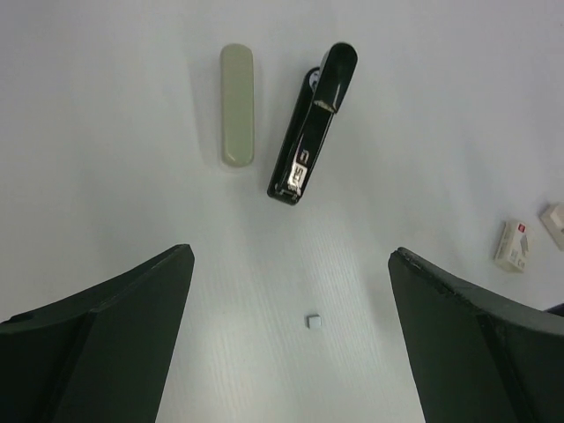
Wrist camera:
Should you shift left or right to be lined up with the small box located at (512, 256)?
right
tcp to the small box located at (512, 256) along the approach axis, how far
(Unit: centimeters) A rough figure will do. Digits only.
13
